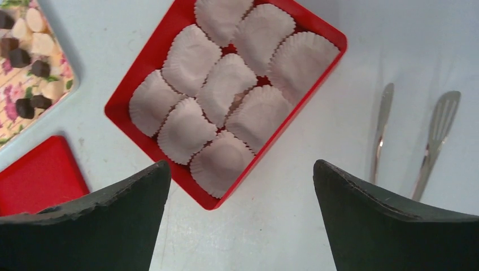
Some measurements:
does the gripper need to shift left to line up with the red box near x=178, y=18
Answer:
Yes
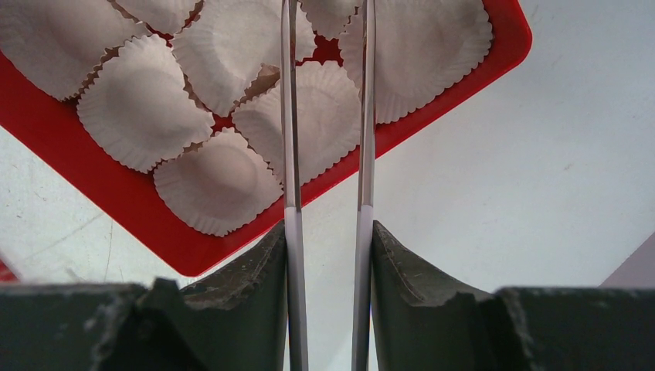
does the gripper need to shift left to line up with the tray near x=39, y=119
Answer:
Yes
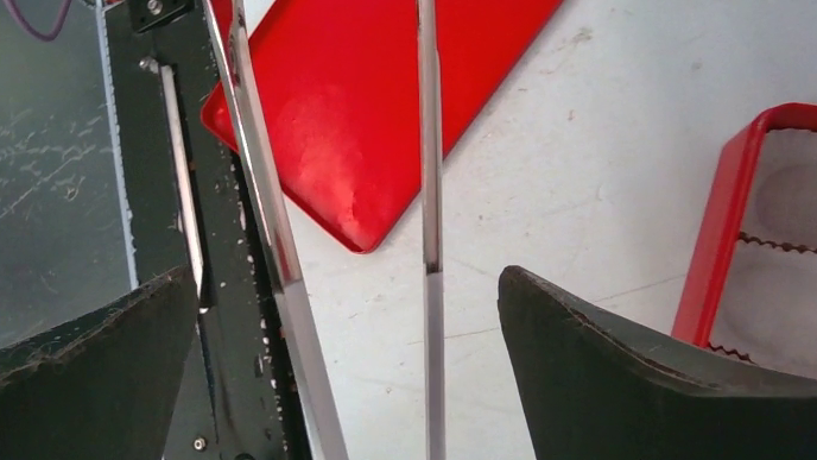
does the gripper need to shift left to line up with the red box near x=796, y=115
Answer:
No
